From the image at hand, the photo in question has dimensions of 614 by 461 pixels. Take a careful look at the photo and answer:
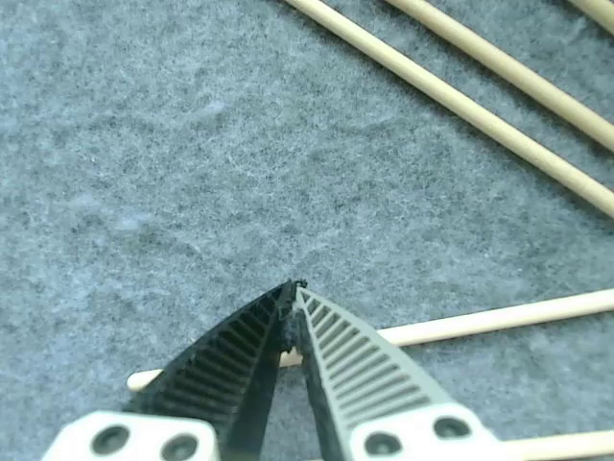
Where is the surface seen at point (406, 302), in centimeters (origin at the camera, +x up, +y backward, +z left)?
(-2.2, -12.9, -3.0)

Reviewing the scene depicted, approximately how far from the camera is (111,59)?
146mm

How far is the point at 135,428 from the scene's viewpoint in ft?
0.234

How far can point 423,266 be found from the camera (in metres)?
0.130

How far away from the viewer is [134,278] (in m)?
0.139

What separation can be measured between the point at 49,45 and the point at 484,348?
0.172 meters

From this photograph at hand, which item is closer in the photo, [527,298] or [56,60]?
[527,298]

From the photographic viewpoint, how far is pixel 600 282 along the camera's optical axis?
0.408ft

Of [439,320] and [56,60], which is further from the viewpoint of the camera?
[56,60]

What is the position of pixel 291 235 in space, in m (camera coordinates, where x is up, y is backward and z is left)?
(-0.002, -0.135, 0.005)

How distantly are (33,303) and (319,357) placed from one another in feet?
0.337

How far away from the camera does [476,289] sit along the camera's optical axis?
0.128 metres

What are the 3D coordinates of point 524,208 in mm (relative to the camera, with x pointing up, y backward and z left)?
(6, -128, -64)

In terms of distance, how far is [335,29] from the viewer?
0.137 meters

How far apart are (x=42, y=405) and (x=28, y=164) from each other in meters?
0.079

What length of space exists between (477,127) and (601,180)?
0.127ft

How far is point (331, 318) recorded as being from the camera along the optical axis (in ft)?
0.357

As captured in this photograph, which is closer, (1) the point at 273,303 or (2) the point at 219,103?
(1) the point at 273,303

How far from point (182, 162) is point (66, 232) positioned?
4.5 cm

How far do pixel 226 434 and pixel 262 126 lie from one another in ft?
0.305

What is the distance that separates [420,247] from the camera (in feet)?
0.428
